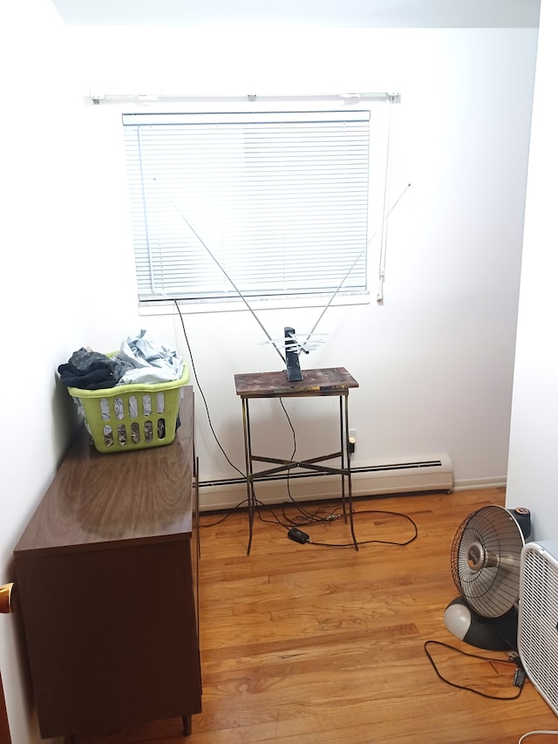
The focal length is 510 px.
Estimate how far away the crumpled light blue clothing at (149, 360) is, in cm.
188.7
